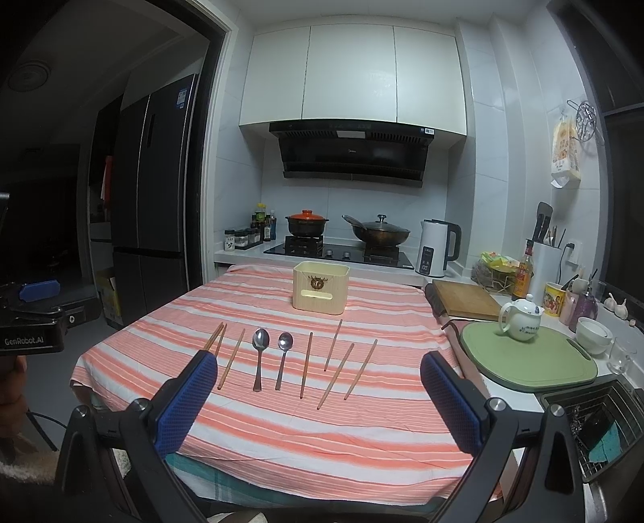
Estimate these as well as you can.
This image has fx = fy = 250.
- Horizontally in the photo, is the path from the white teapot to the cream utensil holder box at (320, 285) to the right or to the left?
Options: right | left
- left
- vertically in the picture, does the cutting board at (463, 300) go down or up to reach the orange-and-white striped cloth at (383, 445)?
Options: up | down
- down
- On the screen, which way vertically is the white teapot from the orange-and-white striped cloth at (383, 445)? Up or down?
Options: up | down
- up
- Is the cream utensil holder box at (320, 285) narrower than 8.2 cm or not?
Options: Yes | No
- No
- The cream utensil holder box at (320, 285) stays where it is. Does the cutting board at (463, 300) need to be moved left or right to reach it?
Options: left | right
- left
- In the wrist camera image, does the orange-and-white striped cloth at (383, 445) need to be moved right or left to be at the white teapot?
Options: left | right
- right
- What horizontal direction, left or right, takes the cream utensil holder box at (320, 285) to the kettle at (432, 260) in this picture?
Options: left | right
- right
